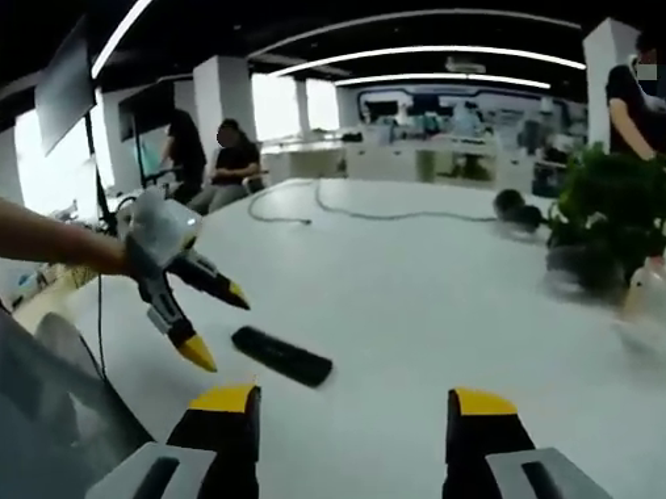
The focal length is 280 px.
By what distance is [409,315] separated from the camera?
38.2cm

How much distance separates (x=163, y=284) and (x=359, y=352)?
0.813ft

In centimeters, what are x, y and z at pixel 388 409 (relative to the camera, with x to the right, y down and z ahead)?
(5.5, 16.6, 25.1)

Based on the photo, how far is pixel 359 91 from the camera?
525.9 centimetres

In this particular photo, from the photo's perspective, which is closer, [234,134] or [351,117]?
[234,134]

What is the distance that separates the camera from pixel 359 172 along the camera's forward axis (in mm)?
2818

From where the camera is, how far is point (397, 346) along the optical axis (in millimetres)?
334

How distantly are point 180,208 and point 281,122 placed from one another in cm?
531.7

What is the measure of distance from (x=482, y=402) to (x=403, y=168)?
272.2cm

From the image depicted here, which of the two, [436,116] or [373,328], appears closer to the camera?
[373,328]

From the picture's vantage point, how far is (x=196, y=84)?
10.217 ft

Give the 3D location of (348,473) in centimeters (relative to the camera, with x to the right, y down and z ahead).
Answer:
(1.1, 20.1, 19.0)

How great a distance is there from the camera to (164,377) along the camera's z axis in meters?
0.303

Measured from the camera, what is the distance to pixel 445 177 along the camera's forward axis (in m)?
3.879

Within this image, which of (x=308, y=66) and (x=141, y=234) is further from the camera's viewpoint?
(x=308, y=66)

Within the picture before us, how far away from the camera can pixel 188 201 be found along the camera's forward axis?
2.132 m

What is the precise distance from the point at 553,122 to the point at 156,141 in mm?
6571

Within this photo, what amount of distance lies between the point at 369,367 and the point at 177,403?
0.804 feet

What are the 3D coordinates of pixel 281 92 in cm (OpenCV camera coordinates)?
(-104.3, -308.1, 478.1)

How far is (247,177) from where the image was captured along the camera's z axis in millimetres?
2152

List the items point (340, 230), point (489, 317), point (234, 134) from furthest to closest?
1. point (234, 134)
2. point (340, 230)
3. point (489, 317)

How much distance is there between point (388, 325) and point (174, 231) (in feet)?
0.970

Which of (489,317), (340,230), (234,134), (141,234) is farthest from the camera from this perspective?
(234,134)
